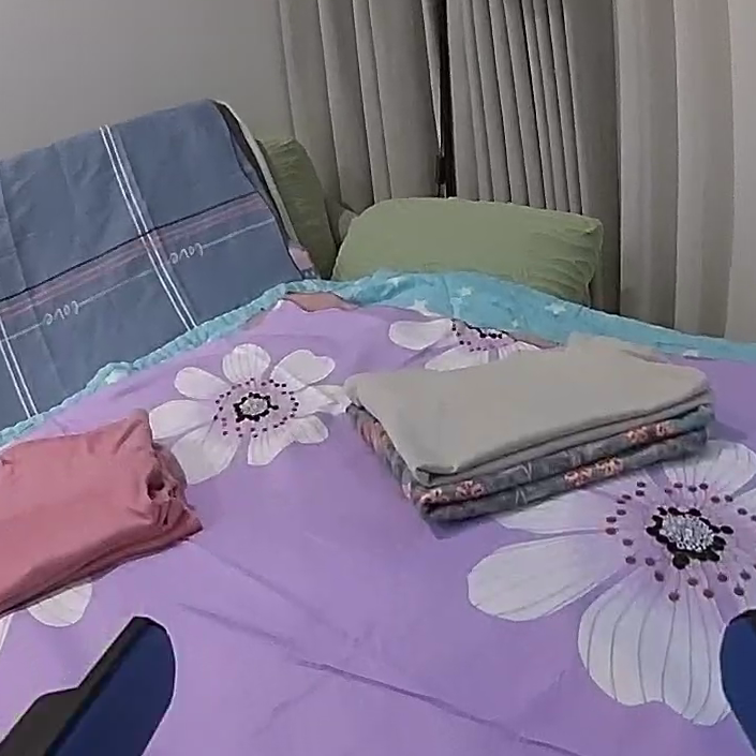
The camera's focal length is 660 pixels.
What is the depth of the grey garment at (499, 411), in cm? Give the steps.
Real span ≈ 23.2 cm
Endpoints: (384, 428), (708, 383)
Apparent span = √((708 - 384)² + (428 - 383)²) = 327 px
Depth = focal length · real span / apparent span = 660 · 23.2 / 327 = 46.8 cm
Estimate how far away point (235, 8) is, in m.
1.301
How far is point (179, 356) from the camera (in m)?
0.797
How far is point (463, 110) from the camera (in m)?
1.182
